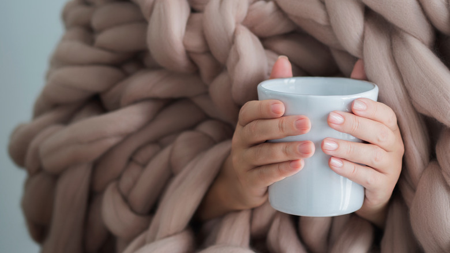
How long is the white ceramic mug at (317, 169) from one end to the other, in cm?

10.4cm

How far does the white ceramic mug at (317, 169) lie from the point of view of this shot, in cm?

45.7cm

